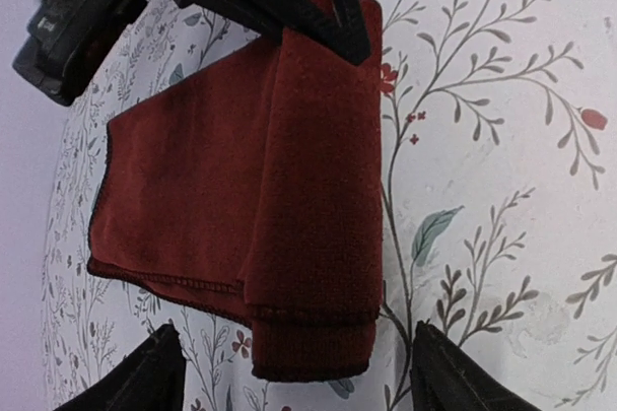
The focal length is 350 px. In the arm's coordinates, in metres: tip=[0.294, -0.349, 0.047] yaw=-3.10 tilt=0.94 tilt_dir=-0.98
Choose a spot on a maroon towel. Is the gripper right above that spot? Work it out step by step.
Maroon towel: pixel (240, 209)
Where the gripper would land: (297, 344)
Gap right in the image: about -0.056 m
Gap up in the image: about 0.053 m
Image right, in the arm's axes = (cos(yaw), sin(yaw)) = (cos(-3.10), sin(-3.10)) = (-0.999, -0.042)
Image up, in the arm's axes = (-sin(yaw), cos(yaw)) = (0.042, -0.999)
Move = gap right * image right + gap up * image up = -0.056 * (-0.999, -0.042) + 0.053 * (0.042, -0.999) = (0.058, -0.051) m
New position = tip + move = (0.294, -0.349) + (0.058, -0.051) = (0.352, -0.400) m
Length of the move = sqrt(0.058^2 + (-0.051)^2) = 0.077 m
Lined up (within 0.02 m)? 0.077 >= 0.02, so no
